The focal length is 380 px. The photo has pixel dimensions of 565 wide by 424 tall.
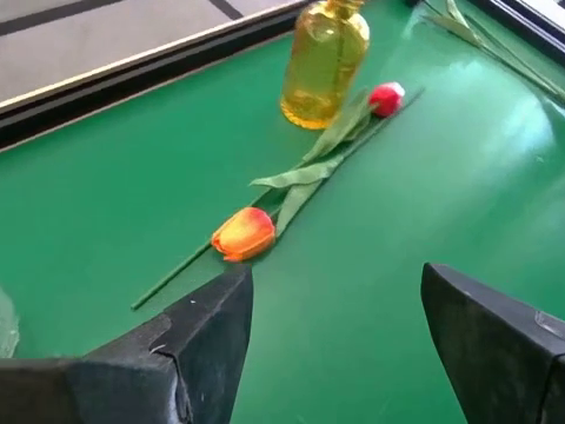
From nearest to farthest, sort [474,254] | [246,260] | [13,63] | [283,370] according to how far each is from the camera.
[283,370], [246,260], [474,254], [13,63]

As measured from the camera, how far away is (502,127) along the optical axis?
1.456 ft

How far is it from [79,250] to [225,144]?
0.15 meters

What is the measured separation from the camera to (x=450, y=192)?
1.229 ft

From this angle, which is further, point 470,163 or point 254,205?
point 470,163

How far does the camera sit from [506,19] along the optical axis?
573 mm

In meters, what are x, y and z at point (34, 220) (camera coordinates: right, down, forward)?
(-0.179, 0.006, 0.283)

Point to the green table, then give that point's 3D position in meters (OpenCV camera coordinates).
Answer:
(99, 201), at (-0.140, -0.008, 0.300)

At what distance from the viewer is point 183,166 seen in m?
0.33

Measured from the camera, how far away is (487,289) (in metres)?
0.08

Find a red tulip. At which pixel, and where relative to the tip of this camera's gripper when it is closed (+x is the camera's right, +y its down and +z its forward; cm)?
[386, 97], offset (9.2, -14.0, 28.3)

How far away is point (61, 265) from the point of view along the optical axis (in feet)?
0.89

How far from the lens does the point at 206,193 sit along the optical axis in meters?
0.32

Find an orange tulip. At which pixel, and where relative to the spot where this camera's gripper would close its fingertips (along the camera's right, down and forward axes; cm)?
(243, 231), offset (-4.4, -0.6, 17.2)

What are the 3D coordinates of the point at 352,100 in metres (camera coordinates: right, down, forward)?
(0.071, -0.112, 0.384)

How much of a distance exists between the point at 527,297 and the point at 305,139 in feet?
0.82

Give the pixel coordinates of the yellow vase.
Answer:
[326, 65]

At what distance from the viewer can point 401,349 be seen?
0.28 metres

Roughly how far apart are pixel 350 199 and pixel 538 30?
479 millimetres

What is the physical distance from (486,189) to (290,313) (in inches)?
9.95

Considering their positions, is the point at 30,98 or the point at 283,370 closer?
the point at 283,370
